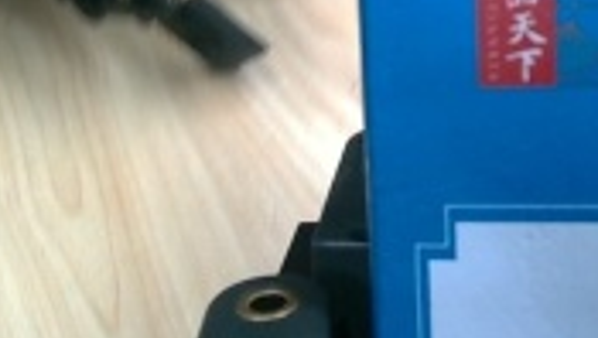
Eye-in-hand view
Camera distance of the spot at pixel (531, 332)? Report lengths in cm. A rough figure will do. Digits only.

6

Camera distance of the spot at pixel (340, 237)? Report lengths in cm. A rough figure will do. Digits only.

8

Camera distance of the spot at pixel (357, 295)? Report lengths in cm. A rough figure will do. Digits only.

8

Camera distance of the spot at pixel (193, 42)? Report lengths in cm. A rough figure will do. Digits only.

31

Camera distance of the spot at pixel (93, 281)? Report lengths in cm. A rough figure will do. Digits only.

28

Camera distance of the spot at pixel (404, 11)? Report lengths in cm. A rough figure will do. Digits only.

6

